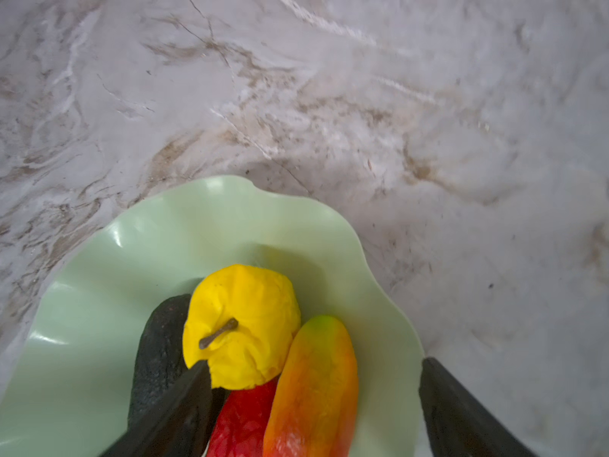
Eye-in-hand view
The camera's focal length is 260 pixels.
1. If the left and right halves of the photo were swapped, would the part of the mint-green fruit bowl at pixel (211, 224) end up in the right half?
yes
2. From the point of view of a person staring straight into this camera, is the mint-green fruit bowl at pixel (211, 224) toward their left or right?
right
